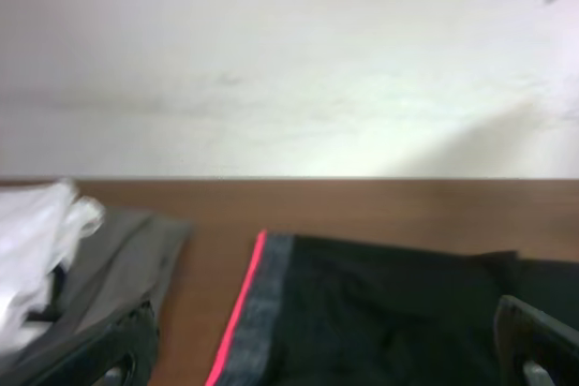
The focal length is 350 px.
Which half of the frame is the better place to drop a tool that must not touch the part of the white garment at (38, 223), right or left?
Right.

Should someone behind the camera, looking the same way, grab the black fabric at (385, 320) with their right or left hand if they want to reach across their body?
Left.

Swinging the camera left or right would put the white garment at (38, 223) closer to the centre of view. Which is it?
Left.

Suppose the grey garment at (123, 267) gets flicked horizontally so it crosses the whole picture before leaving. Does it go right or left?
Right.

